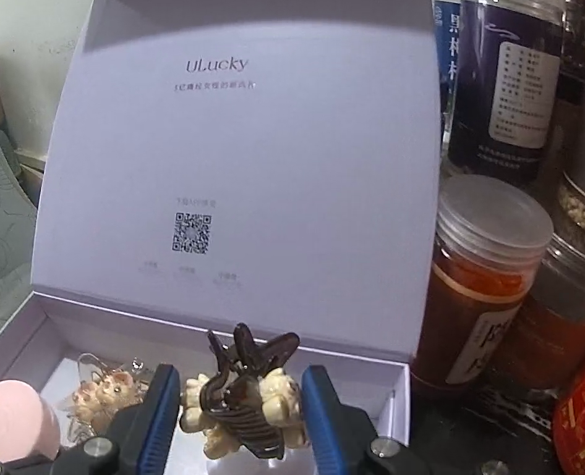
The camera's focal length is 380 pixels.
> Distance from the surface at (493, 72) to the open lilac gift box near (401, 403)? Use inches. Answer in JSON.
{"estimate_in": 6.3}
> Quick one: depth of the surface at (452, 83)? Use inches. Answer in JSON.
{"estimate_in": 7.6}
> I'm trying to figure out how much farther back the surface at (128, 41) is than the open lilac gift box near (401, 403). Any idea? Use inches. Answer in JSON.
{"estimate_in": 1.8}
> Tell me how far into the scene the pink lid near (8, 424) sits, measured from the camera. Use inches. Answer in JSON.
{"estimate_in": 4.4}
> Nearer to camera: the surface at (245, 225), or the surface at (288, 353)? Answer in JSON.
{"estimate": "surface at (288, 353)"}
> From the camera's point of view, is the surface at (493, 72) more than 4 in away? Answer in JSON.
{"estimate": true}
